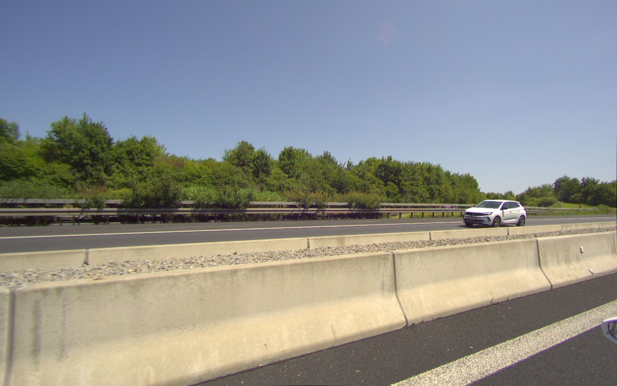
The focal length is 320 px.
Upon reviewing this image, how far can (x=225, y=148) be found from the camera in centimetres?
6035

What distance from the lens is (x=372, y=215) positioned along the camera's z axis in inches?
961

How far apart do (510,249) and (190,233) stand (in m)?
10.3

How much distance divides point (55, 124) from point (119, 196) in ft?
90.7

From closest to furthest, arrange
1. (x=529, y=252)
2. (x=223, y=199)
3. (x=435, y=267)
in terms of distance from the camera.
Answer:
(x=435, y=267)
(x=529, y=252)
(x=223, y=199)

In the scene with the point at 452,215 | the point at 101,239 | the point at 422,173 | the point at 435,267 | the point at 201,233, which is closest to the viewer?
the point at 435,267

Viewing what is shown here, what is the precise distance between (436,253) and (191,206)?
15485mm

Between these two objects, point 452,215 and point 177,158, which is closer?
point 452,215

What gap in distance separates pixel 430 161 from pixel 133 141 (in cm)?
6551

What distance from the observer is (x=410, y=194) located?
232 ft

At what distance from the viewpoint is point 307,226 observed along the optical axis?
14966mm

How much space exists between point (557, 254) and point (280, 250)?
5.30m

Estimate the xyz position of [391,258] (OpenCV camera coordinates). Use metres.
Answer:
(0.99, 0.74, 3.89)

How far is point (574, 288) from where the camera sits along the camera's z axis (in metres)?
5.73

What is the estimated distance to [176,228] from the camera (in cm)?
1335

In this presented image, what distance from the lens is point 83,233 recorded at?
11.1m

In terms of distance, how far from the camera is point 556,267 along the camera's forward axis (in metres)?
5.84

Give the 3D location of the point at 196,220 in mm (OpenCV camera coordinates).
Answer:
(-5985, 1244, 16496)

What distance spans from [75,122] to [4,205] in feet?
93.3

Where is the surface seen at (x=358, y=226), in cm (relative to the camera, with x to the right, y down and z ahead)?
(240, 150, 1596)

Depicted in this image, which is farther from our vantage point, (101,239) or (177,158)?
(177,158)

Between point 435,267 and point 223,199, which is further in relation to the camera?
point 223,199

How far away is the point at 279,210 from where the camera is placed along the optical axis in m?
20.0
